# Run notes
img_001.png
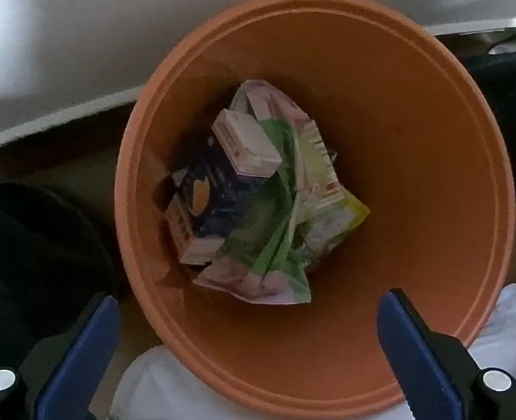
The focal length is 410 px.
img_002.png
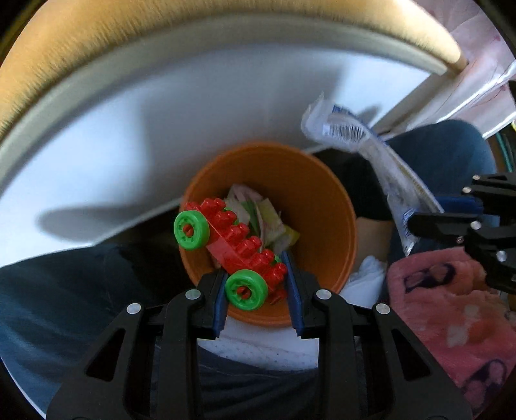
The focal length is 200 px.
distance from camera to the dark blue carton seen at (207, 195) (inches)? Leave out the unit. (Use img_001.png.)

11.4

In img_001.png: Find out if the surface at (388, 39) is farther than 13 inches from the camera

no

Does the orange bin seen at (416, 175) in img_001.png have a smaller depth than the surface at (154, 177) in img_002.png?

no

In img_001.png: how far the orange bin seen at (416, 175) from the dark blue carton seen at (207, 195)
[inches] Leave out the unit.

6.8

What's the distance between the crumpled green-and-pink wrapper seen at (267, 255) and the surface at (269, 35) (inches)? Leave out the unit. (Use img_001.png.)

6.0

